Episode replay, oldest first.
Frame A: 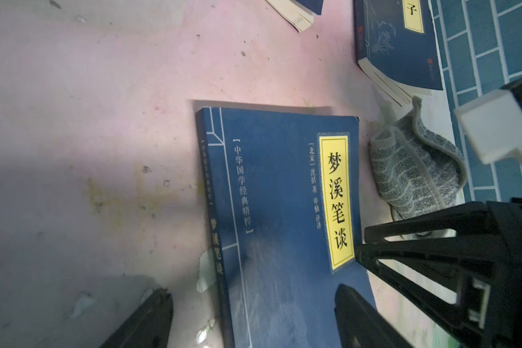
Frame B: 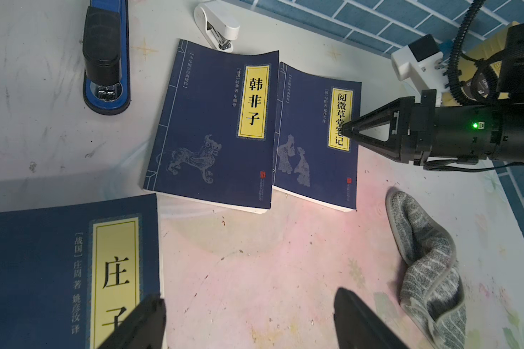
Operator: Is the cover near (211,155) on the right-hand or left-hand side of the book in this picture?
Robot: right
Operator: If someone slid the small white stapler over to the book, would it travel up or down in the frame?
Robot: down
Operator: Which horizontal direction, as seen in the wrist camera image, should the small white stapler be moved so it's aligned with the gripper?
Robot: right
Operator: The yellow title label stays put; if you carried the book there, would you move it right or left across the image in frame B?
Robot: right
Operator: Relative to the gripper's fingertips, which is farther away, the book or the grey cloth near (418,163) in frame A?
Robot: the grey cloth
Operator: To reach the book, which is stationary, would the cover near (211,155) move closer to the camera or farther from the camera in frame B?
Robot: closer
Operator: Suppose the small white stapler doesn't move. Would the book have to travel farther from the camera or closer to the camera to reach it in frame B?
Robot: farther
